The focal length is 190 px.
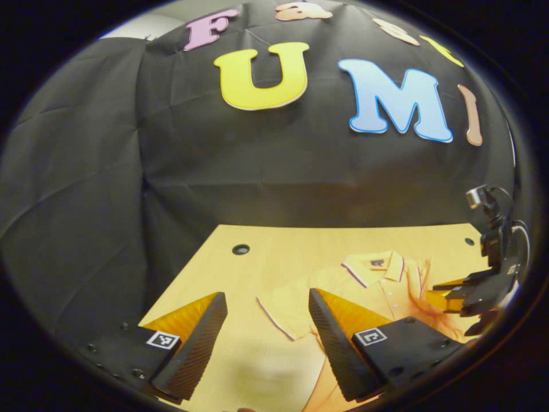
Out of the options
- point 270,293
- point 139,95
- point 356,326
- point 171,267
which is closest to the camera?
point 356,326

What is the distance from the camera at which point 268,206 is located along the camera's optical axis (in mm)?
651

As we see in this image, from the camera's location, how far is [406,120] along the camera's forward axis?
432 millimetres

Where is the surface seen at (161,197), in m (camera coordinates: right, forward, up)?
(-0.520, 0.730, 0.046)

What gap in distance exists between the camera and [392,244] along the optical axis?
0.506 metres

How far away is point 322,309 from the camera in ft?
0.339

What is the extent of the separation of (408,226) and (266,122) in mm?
686

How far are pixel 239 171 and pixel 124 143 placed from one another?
585mm

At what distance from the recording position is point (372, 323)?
7.5cm

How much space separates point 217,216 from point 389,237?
2.168 ft

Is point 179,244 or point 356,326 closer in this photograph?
point 356,326

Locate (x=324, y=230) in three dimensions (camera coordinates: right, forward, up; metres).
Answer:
(0.178, 0.627, -0.099)

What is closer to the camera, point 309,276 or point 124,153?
point 309,276

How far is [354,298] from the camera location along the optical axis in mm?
333

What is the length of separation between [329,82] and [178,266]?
1.181 m

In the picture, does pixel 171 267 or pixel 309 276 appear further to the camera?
pixel 171 267

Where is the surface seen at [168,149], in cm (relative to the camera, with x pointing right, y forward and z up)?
(-43.5, 63.7, 27.0)

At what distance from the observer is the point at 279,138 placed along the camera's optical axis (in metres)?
0.552

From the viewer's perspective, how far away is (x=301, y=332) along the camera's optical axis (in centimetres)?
26.6

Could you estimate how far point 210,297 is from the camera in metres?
0.122

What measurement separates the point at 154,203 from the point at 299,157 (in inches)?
27.86

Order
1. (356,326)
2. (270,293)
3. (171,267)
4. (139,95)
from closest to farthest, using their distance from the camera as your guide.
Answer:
(356,326) → (270,293) → (139,95) → (171,267)

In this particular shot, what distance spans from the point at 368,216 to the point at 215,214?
1.919ft
